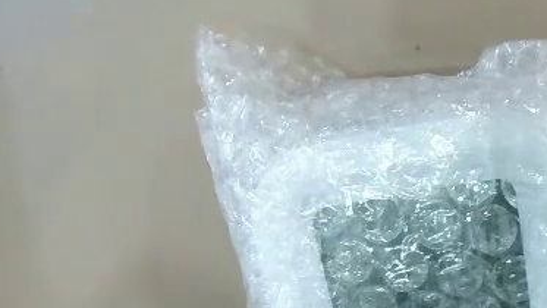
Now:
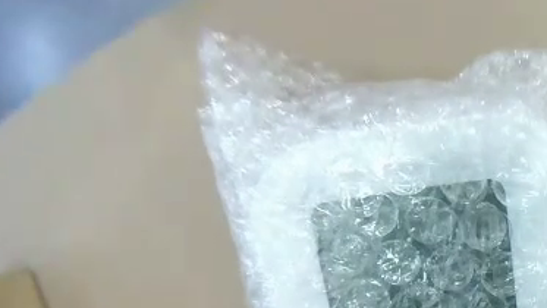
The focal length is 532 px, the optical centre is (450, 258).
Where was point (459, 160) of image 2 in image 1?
moved
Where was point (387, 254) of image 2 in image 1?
moved
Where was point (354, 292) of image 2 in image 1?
moved
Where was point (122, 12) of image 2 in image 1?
out of view
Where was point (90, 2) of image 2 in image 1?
out of view
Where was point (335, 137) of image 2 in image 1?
moved
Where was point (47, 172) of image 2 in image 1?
out of view
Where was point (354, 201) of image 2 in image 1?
moved
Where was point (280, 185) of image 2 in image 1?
moved
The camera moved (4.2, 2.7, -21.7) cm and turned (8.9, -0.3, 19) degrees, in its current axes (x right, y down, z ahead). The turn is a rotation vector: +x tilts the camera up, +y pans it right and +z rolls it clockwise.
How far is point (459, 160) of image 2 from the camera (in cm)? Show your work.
In image 1: it moved, so can't triangulate
Depth by eye: about 9.8 cm
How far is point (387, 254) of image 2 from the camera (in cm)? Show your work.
In image 1: it moved, so can't triangulate
Depth by eye: about 10.3 cm
